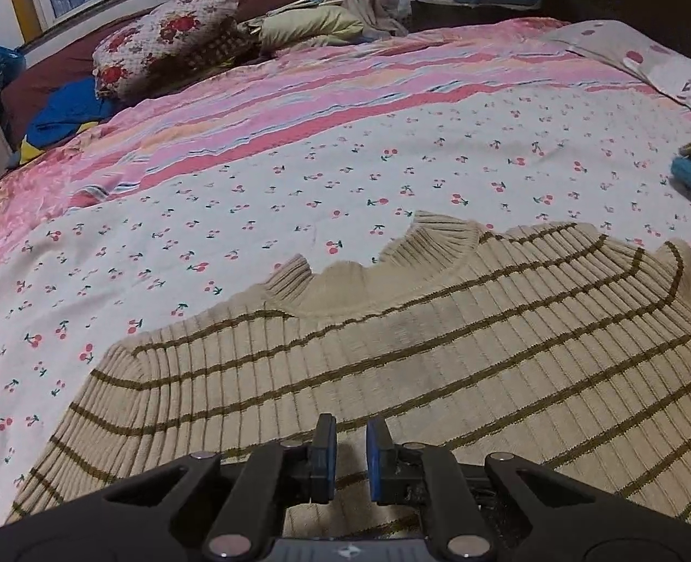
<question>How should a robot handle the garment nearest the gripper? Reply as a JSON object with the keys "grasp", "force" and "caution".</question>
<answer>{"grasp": "pinch a fold of the fabric at a shoulder or edge", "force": "gentle but firm enough not to slip", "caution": "avoid snagging or stretching the knit, and do not grab the bedding underneath"}</answer>
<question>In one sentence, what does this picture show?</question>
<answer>A beige ribbed sweater with dark stripes lies spread on a bed with patterned bedding, with a black gripper in the foreground and pillows and other fabrics in the background.</answer>
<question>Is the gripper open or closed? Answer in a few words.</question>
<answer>Slightly open, holding nothing.</answer>
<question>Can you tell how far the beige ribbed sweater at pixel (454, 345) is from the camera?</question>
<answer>208 mm</answer>
